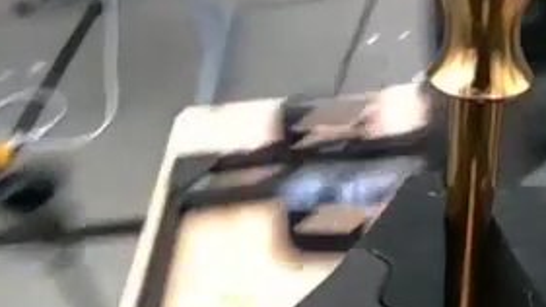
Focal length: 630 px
How far is the surface at 366,61 from where the picture was taken in inches? Answer in JSON.
Answer: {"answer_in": 94.8}
distance the surface at 366,61 and the surface at 395,210
(Unit: inches) Answer in JSON.
Answer: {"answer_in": 93.5}
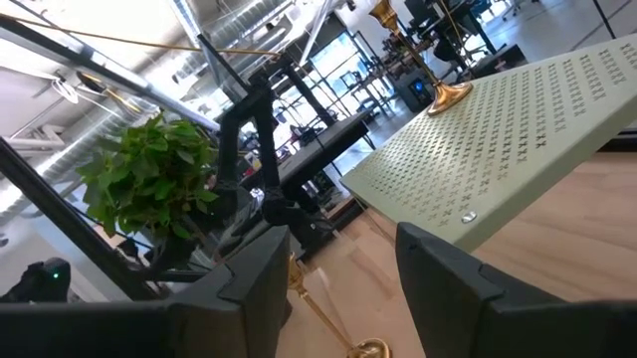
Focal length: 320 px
How far is the surface at 602,94 from where the picture was taken in inches? Answer in JSON.
Answer: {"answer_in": 8.0}
distance the surface at 564,62 and the surface at 523,289
(Unit: inches) Answer in JSON.
Answer: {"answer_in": 12.4}
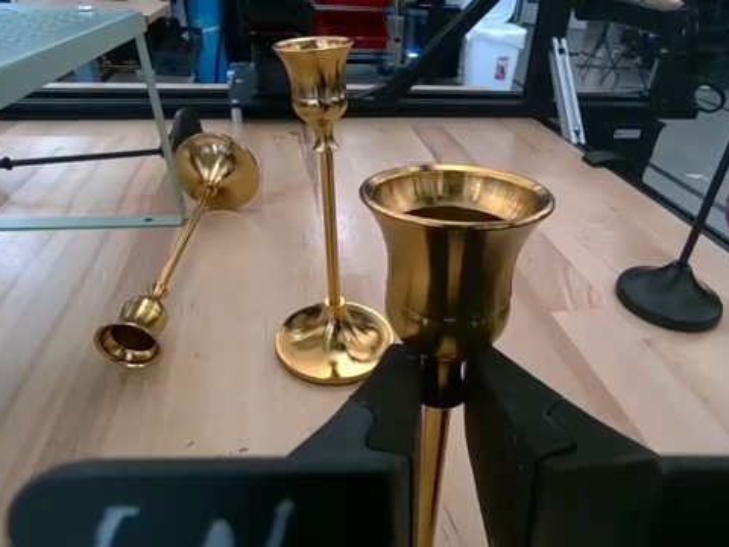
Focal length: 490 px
How far is the surface at 254,177 from where the picture was taken in inches? Answer in JSON.
Answer: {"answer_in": 16.2}
distance the surface at 254,177 and the surface at 307,166
(Unit: inches) Answer in JSON.
Answer: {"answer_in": 4.5}
